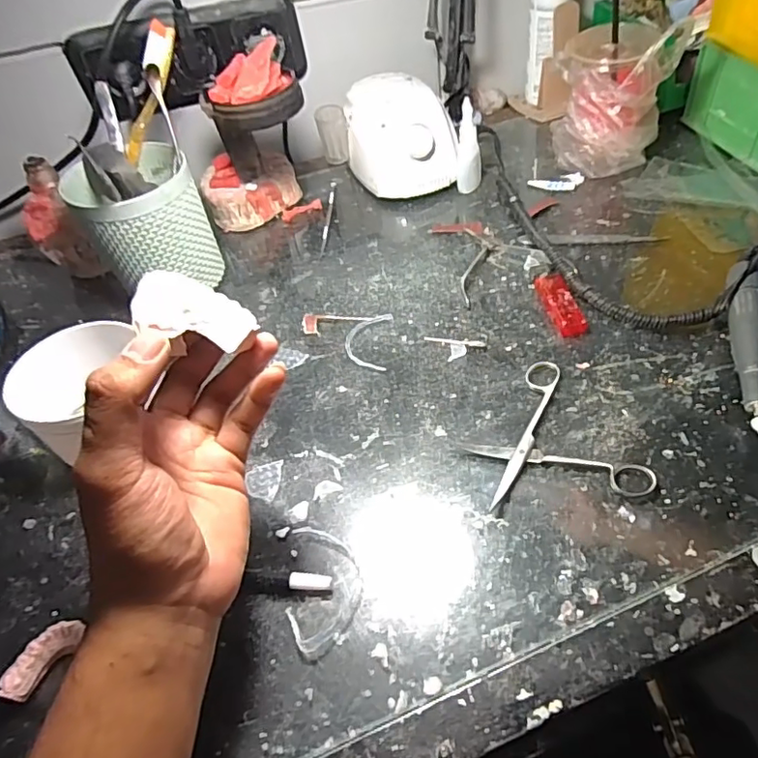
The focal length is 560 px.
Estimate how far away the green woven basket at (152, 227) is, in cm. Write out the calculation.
Edges: (155, 142), (209, 287)
Actual size across the view ≈ 13.5 cm
Size in pixels = sqrt((209 - 155)^2 + (287 - 142)^2) = 155 px
Distance from the camera = focal length * actual size / size in pixels = 560 * 13.5 / 155 = 48.8 cm
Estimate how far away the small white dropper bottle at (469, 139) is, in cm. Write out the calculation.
Edges: (467, 96), (467, 194)
Actual size across the view ≈ 10.1 cm
Size in pixels = 194 - 96 = 98 px
Distance from the camera = focal length * actual size / size in pixels = 560 * 10.1 / 98 = 57.7 cm
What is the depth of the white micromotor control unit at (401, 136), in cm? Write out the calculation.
Edges: (401, 72), (401, 199)
Actual size across the view ≈ 13.7 cm
Size in pixels = 199 - 72 = 127 px
Distance from the camera = focal length * actual size / size in pixels = 560 * 13.7 / 127 = 60.4 cm
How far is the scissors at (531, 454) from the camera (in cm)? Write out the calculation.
Edges: (530, 365), (648, 496)
Actual size across the view ≈ 12.3 cm
Size in pixels = sqrt((648 - 530)^2 + (496 - 365)^2) = 176 px
Distance from the camera = focal length * actual size / size in pixels = 560 * 12.3 / 176 = 39.1 cm
